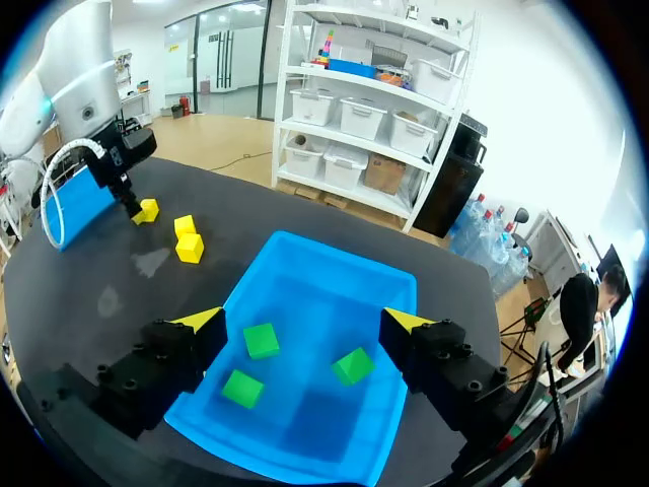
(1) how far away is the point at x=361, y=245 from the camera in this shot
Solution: 0.35 meters
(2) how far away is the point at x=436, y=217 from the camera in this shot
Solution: 1.41 meters
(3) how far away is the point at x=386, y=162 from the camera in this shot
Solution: 1.36 meters
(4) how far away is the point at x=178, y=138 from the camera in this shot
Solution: 2.23 meters
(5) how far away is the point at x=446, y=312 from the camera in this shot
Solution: 0.27 meters
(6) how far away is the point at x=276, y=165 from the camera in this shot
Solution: 1.55 meters
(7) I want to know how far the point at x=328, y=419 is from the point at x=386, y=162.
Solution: 1.48 meters
